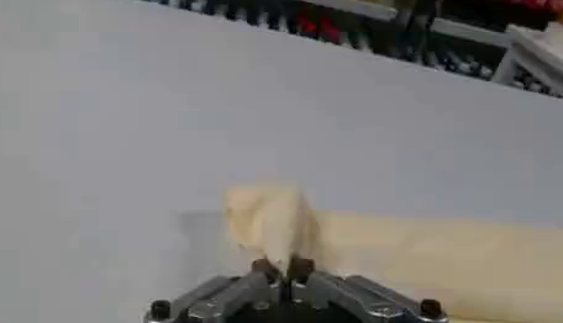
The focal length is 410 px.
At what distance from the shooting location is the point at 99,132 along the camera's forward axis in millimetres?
306

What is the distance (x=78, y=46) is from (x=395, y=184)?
34.8 cm

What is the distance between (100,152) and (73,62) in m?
0.15

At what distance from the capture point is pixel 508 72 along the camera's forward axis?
4.045 feet

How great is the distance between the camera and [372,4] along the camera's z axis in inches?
51.49

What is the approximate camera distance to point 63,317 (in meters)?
0.18

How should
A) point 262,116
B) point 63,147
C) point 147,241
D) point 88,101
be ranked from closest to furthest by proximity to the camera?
point 147,241
point 63,147
point 88,101
point 262,116

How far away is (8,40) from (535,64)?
1.18 meters

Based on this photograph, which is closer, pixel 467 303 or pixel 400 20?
pixel 467 303

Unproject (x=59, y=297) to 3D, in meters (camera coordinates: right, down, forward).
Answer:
(-0.108, 0.066, 0.191)

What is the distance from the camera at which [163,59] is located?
0.44 metres

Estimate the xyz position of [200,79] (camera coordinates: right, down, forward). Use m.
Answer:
(-0.085, -0.086, 0.423)

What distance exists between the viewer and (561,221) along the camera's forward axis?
14.49 inches

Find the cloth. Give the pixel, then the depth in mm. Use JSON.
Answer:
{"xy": [442, 279], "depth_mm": 269}

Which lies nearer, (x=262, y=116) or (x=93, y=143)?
(x=93, y=143)

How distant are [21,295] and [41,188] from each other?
8.0 cm

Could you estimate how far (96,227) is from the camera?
231mm

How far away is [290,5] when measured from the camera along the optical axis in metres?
1.50
